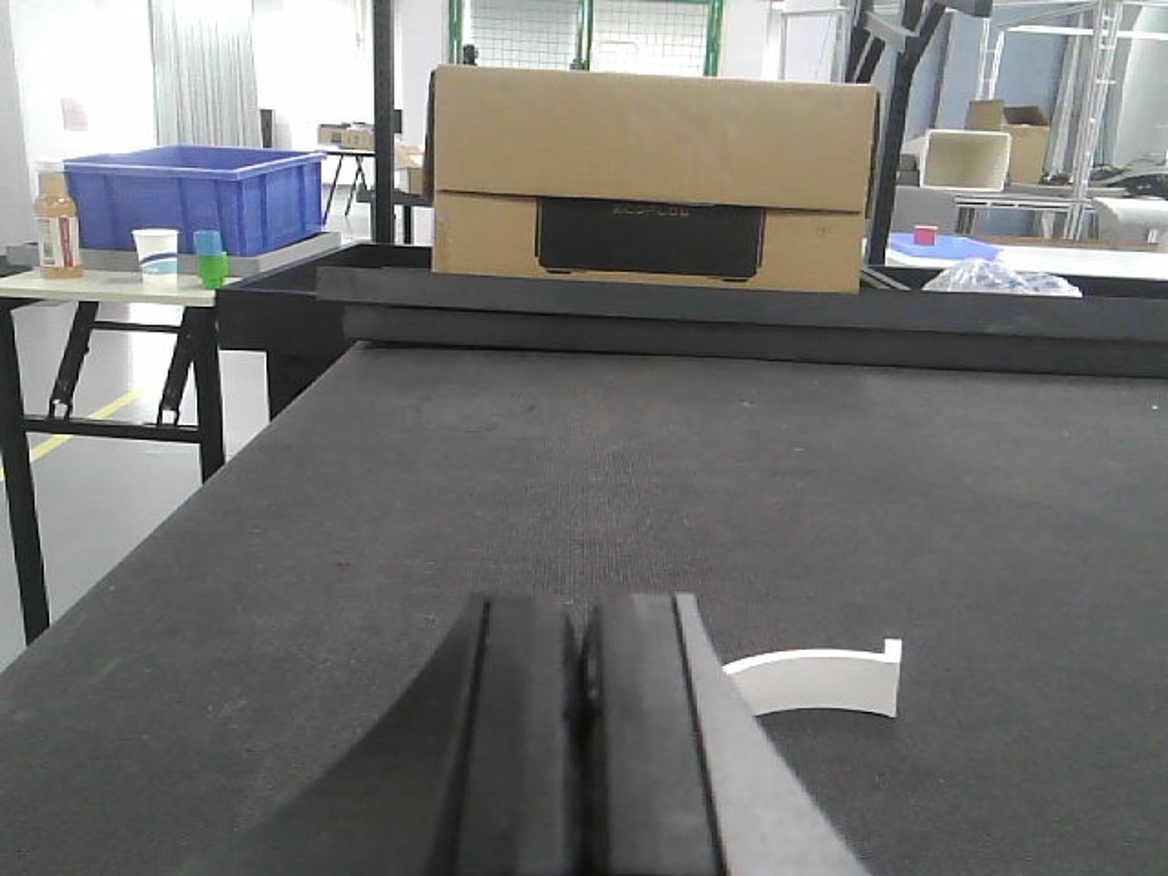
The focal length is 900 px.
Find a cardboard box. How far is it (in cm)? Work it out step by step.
Location: (581, 174)
Opposite edges: (430, 168), (868, 190)
Size in pixels = √((868 − 430)² + (190 − 168)²) = 439 px
Physical size ≈ 45.8 cm
Depth = focal length × physical size / size in pixels = 900 × 45.8 / 439 = 93.9 cm
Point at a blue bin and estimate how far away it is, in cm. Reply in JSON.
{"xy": [258, 196], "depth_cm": 152.1}
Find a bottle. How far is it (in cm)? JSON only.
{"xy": [59, 241], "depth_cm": 137.5}
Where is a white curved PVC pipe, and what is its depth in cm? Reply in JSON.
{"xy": [816, 676], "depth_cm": 38.6}
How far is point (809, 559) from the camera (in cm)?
52.4
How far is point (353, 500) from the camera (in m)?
0.58
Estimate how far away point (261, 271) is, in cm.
150.7
